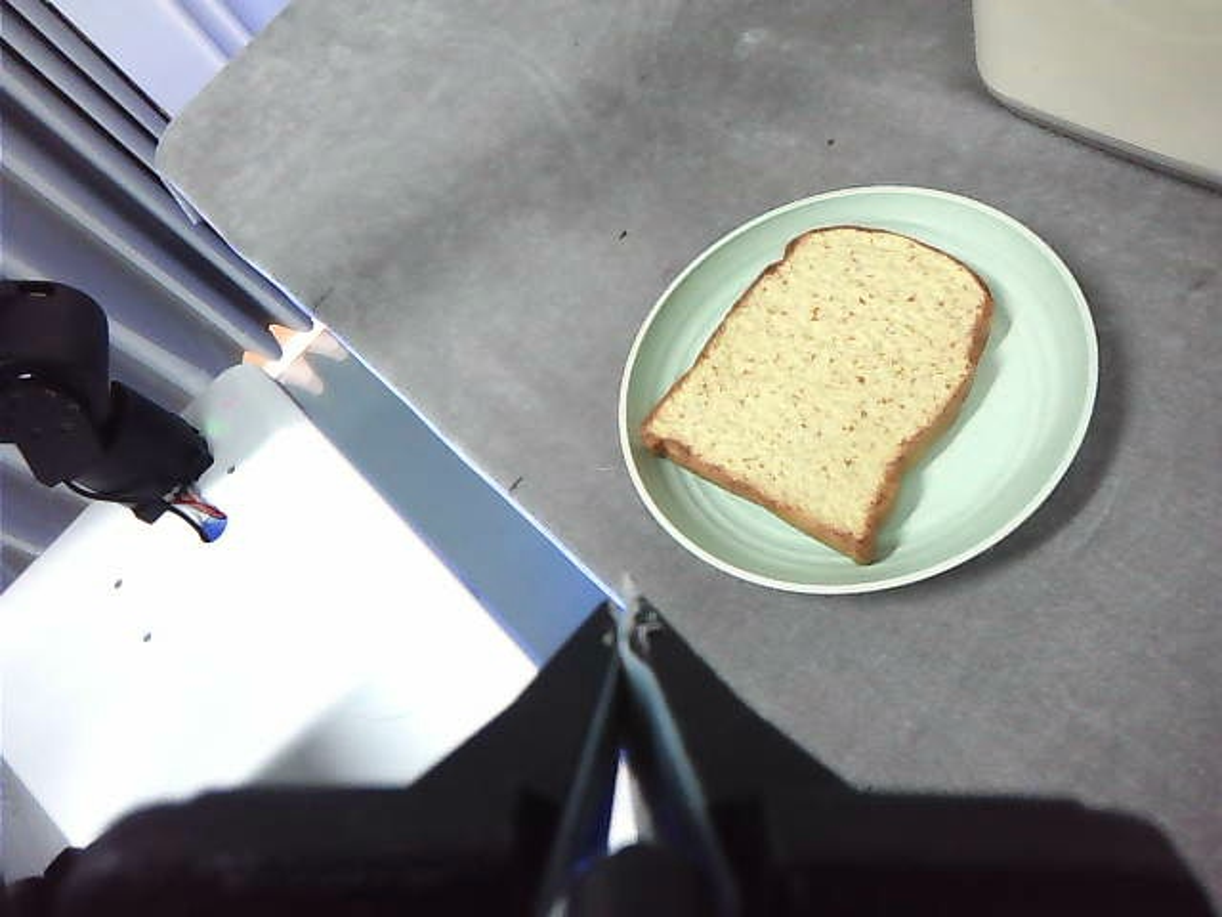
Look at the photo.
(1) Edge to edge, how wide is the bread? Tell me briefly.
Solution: Width-wise, the bread comes in at 10.9 centimetres.
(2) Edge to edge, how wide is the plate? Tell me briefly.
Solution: Width-wise, the plate comes in at 19.5 centimetres.
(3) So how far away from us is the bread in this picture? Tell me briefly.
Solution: The distance between the lens and the bread is 37.2 centimetres.
